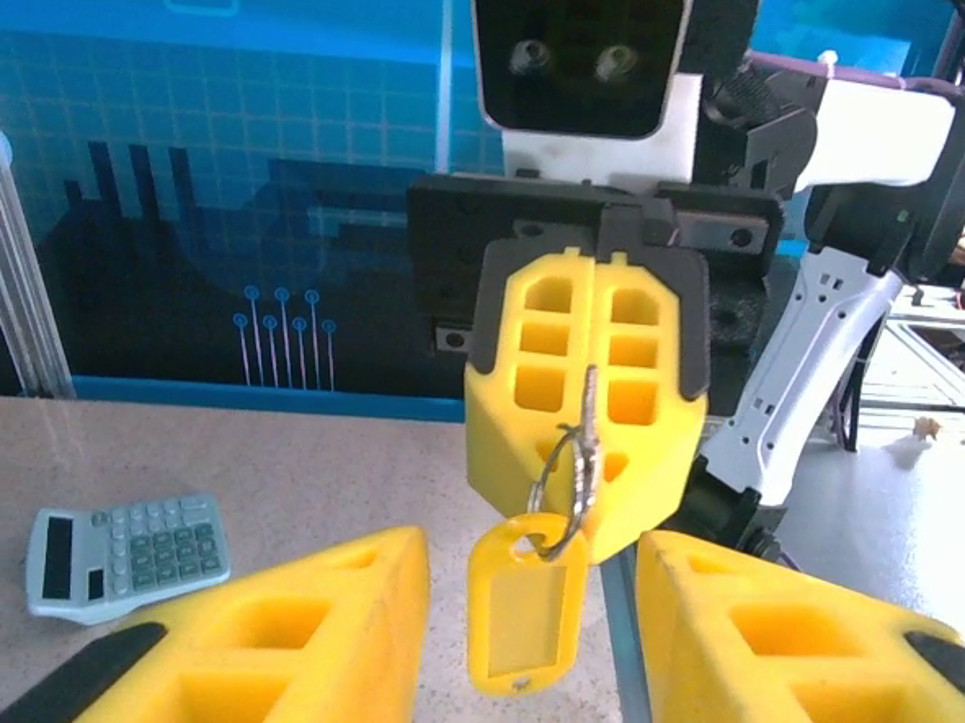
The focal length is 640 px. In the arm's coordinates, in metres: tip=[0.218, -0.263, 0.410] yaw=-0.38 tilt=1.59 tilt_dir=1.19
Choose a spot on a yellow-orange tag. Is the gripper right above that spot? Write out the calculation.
Yellow-orange tag: pixel (524, 596)
Going straight down, the gripper lands: below the image
Gap right in the image ≈ 0.000 m
Gap up in the image ≈ 0.010 m
Image right, in the arm's axes = (cos(yaw), sin(yaw)) = (cos(-0.38), sin(-0.38)) = (0.929, -0.371)
Image up, in the arm's axes = (-sin(yaw), cos(yaw)) = (0.371, 0.929)
Move = gap right × image right + gap up × image up = 0.000 × (0.929, -0.371) + 0.010 × (0.371, 0.929) = (0.004, 0.009) m
Goal = tip + move = (0.218, -0.263) + (0.004, 0.009) = (0.222, -0.254) m
Length of the move = √(0.004² + 0.009²) = 0.010 m
Lined up (within 0.02 m)? 0.010 < 0.02, so yes
